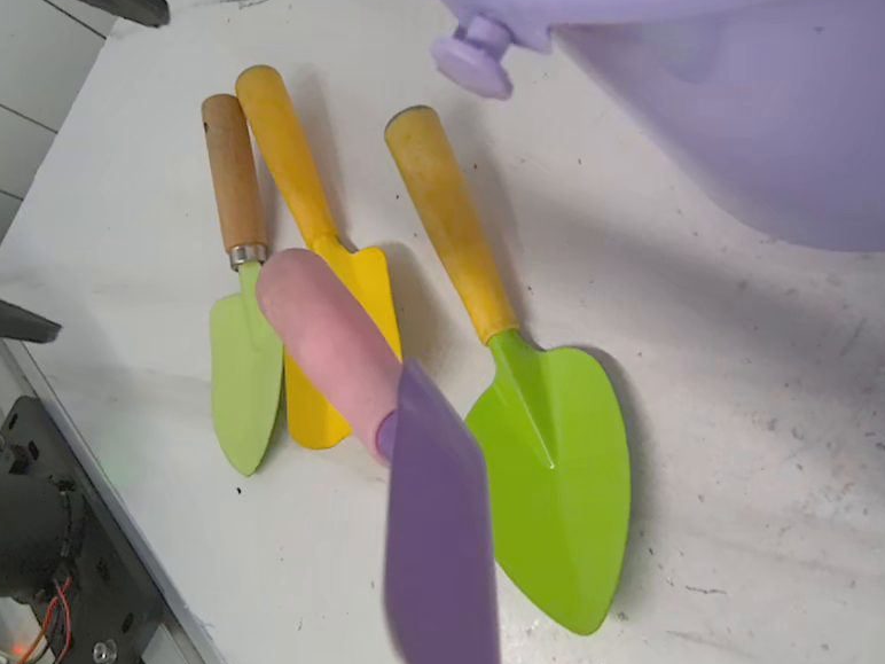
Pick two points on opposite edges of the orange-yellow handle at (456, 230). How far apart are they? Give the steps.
Physical span ≈ 10.3 cm
Edge pixels: (404, 112), (500, 331)
Span in pixels = sqrt((500 - 404)^2 + (331 - 112)^2) = 239 px
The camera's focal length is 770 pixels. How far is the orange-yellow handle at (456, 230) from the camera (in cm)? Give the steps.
Depth = focal length * physical span / span in pixels = 770 * 10.3 / 239 = 33.2 cm
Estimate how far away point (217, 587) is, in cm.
38.1
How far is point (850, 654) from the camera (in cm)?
23.5
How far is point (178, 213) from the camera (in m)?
0.472
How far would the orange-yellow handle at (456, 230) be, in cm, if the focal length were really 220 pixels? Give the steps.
Depth = focal length * physical span / span in pixels = 220 * 10.3 / 239 = 9.5 cm
